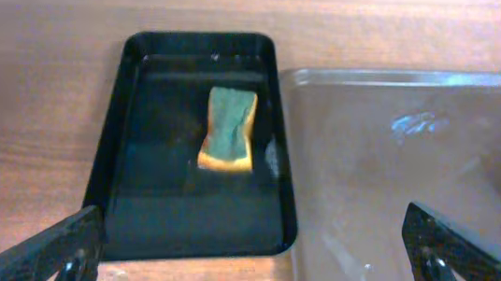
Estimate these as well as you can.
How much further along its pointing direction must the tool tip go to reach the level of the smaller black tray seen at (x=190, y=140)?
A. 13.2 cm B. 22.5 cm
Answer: B
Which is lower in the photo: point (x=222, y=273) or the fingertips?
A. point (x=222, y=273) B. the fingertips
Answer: A
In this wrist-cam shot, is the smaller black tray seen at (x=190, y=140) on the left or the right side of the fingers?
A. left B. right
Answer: A
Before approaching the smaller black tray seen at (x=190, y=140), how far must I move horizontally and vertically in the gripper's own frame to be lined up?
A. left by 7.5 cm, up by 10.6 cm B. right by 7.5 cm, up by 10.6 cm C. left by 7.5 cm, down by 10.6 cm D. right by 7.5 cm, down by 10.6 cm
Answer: C
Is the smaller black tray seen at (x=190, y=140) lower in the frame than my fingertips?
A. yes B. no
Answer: B
